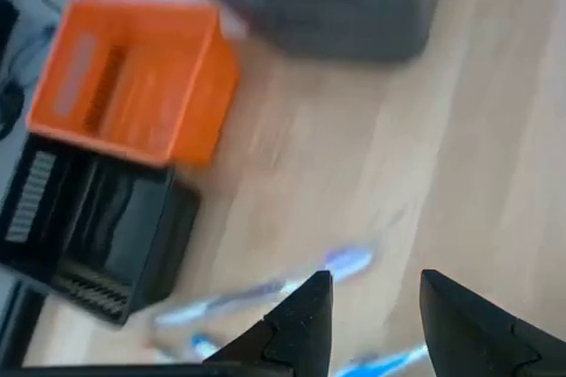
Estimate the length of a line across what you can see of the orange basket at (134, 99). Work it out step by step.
Real size ≈ 14.9 cm
Edge pixels: (53, 47), (229, 101)
Size in pixels = √((229 − 53)² + (101 − 47)²) = 184 px
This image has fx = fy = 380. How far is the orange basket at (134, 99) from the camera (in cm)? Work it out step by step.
Depth = focal length × real size / size in pixels = 380 × 14.9 / 184 = 30.8 cm
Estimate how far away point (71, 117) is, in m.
0.317
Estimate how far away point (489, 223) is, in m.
0.232
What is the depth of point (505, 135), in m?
0.237
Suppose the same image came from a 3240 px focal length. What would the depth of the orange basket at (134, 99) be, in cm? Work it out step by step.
Depth = focal length × real size / size in pixels = 3240 × 14.9 / 184 = 262.4 cm
